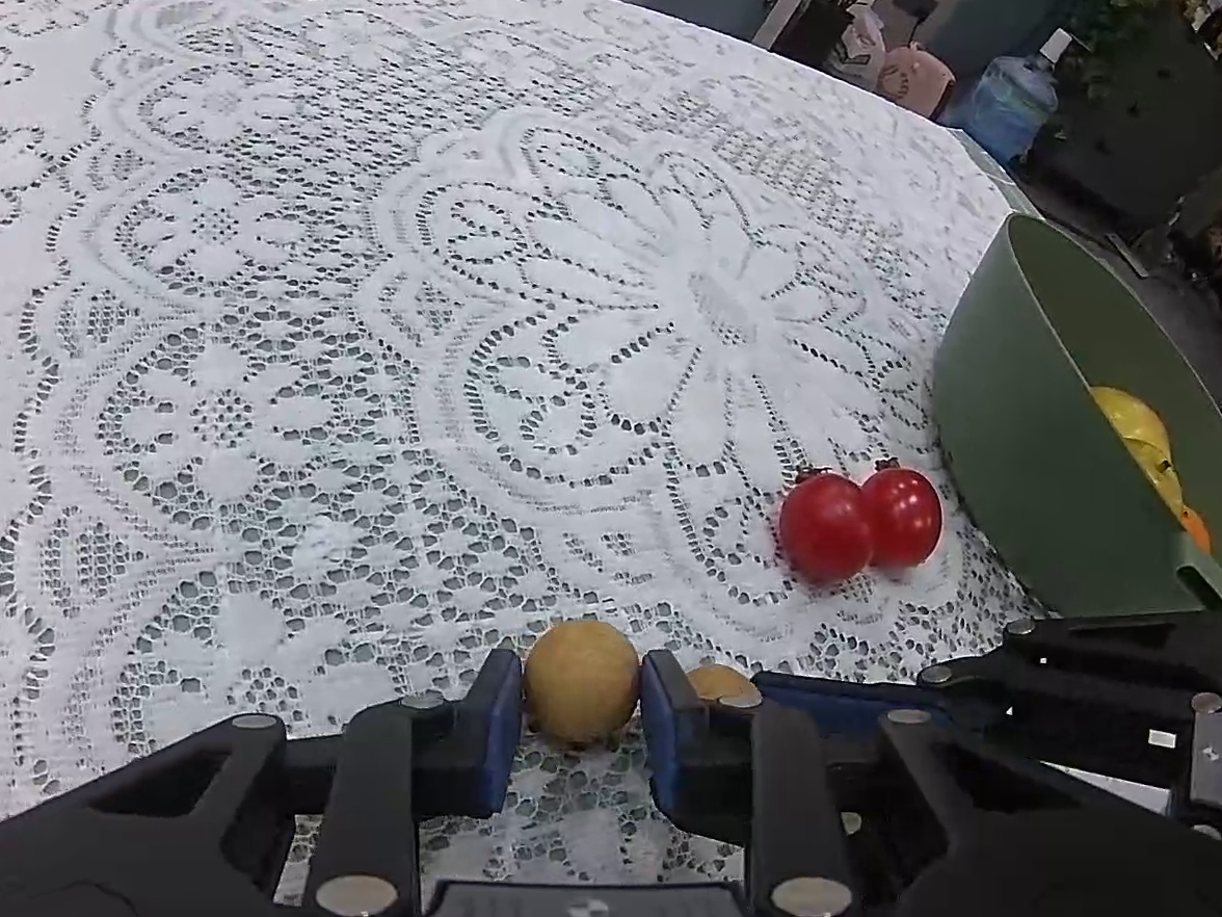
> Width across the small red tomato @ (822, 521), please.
It's about 27 millimeters across.
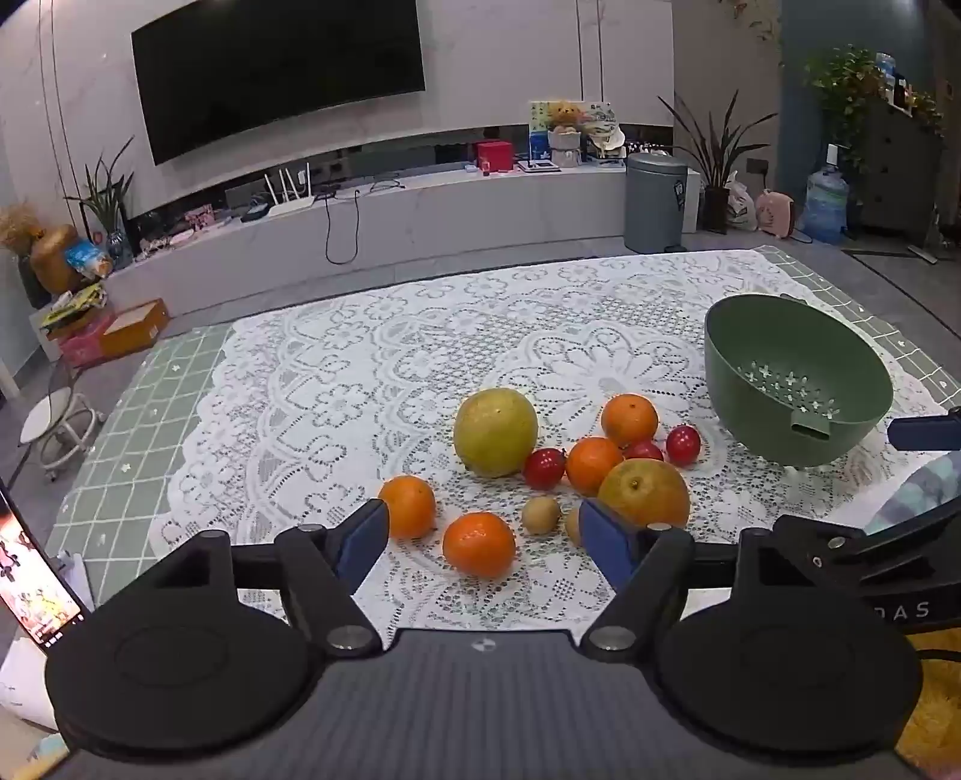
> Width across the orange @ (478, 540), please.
It's about 47 millimeters across.
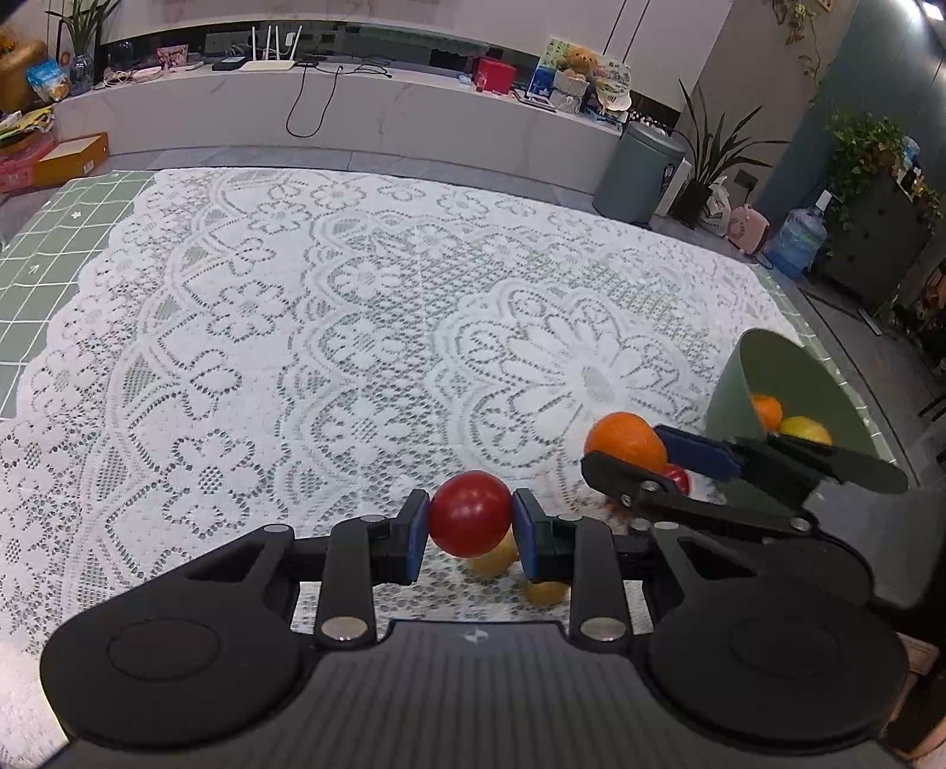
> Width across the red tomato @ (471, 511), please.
It's about 29 millimeters across.
